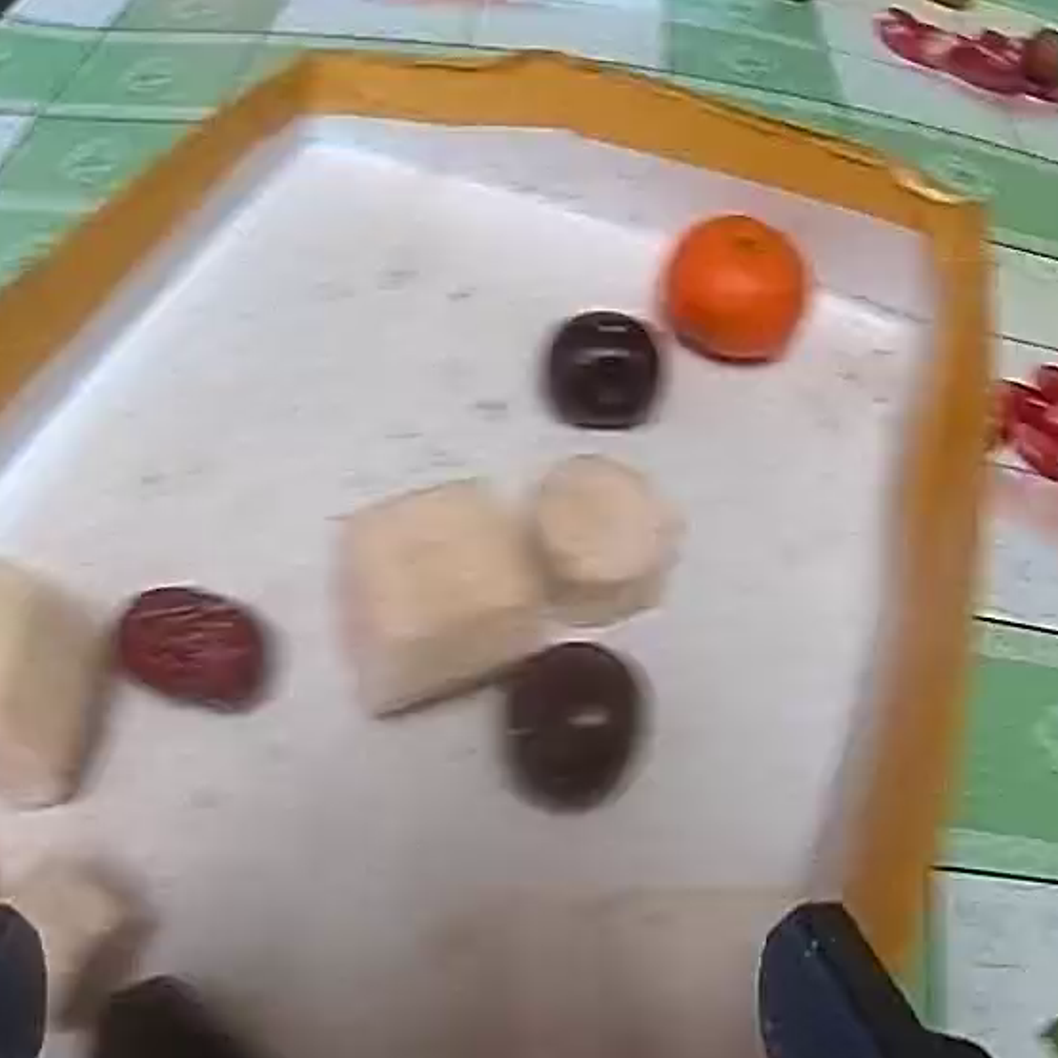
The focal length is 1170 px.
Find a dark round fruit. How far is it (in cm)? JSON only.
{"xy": [603, 370], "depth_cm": 24.0}
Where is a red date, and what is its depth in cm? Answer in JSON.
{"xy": [193, 647], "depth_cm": 20.2}
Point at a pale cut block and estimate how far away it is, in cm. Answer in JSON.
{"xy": [441, 593], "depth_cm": 19.3}
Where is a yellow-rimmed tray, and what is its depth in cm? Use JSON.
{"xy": [961, 517], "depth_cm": 18.6}
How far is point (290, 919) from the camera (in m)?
0.189
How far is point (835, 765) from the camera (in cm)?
20.4
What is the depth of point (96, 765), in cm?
20.4
